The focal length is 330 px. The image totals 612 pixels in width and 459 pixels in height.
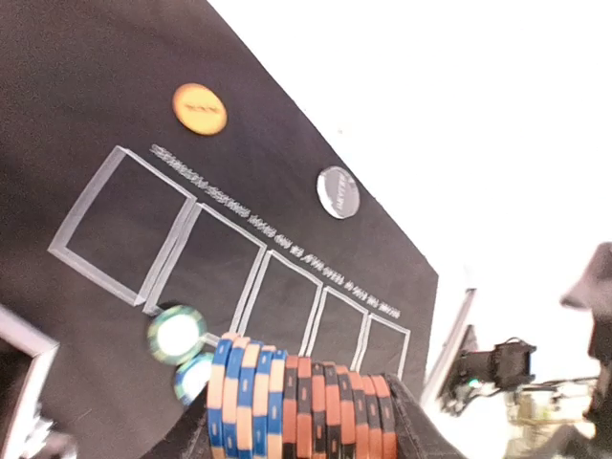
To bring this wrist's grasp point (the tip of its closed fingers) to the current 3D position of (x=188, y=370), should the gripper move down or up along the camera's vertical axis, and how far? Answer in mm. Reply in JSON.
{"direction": "down", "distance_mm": 53}

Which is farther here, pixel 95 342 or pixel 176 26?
pixel 176 26

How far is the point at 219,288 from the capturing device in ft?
0.809

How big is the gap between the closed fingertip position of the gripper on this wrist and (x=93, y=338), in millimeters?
157

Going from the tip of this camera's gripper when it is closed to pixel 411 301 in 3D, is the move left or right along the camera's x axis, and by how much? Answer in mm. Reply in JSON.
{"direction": "right", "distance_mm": 148}

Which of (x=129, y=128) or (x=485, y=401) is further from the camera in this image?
(x=485, y=401)

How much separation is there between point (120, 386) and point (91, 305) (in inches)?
2.26

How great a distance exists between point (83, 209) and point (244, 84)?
0.667ft

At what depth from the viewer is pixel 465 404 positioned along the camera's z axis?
50.2 centimetres

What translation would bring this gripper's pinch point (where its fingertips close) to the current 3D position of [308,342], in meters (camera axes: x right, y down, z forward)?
(0.004, 0.059, 0.200)

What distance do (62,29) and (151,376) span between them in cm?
28.0

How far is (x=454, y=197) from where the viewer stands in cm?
55.1

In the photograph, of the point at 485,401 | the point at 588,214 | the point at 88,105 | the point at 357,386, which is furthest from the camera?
the point at 485,401

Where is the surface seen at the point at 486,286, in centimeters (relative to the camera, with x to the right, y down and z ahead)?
(45.5, 15.2, 71.7)

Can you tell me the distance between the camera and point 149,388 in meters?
0.187

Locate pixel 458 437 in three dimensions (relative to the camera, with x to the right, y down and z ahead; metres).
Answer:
(0.294, 0.403, 0.481)

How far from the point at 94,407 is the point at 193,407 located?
6.19 inches

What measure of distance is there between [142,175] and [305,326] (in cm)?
19.5

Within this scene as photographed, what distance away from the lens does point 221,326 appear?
0.784 feet

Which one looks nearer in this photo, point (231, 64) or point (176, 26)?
point (176, 26)

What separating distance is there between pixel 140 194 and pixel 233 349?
18.1 centimetres

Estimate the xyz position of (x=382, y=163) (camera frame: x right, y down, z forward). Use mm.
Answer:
(117, -93, 473)

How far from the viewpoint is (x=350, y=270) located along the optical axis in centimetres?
35.9

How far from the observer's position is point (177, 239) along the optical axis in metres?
0.231

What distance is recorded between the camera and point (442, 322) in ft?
1.657

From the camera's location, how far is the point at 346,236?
1.207 feet

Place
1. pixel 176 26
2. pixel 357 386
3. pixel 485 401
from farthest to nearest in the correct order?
pixel 485 401 > pixel 176 26 > pixel 357 386
